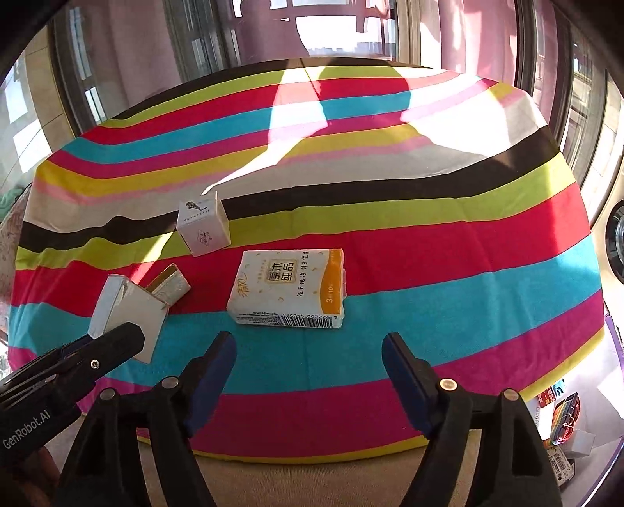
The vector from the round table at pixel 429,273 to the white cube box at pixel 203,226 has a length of 19 centimeters.
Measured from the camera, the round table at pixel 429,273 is 17 centimeters away.
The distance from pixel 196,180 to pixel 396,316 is 32 centimeters.
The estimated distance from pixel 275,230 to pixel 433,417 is 20 centimeters.
